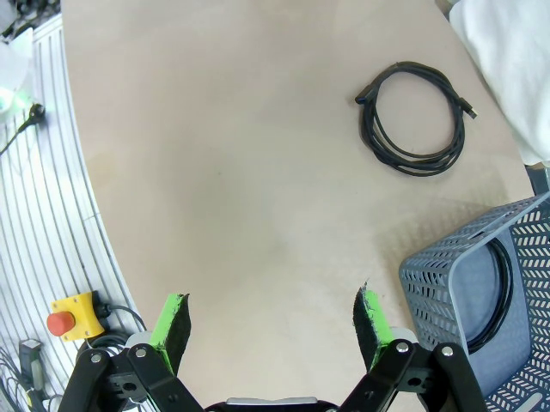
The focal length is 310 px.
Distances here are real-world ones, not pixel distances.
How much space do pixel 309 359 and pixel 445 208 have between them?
259mm

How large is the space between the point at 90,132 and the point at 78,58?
0.438ft

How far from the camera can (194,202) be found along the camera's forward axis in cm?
35.0

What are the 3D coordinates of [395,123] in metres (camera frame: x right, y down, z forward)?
(0.156, -0.117, 0.373)

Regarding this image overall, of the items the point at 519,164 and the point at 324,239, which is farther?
the point at 519,164

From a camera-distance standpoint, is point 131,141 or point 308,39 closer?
point 131,141

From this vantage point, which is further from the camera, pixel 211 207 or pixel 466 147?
pixel 466 147

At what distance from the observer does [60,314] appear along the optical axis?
1.248 feet

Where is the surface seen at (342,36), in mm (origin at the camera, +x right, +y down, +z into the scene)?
(93, -247, 379)

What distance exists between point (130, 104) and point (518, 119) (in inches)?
22.32

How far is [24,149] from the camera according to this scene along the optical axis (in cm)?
47.9

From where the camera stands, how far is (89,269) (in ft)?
1.548

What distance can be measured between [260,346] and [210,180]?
0.203 m

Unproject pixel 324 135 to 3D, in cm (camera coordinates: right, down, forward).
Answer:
(5.9, -9.4, 36.5)

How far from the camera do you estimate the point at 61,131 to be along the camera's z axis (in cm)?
48.7

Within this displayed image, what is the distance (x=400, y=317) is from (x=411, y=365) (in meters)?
0.302

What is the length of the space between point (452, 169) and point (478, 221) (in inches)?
3.13

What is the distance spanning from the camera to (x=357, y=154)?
366 millimetres

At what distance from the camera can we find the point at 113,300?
0.471 m

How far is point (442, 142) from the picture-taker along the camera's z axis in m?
0.375

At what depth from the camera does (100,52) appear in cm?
35.7
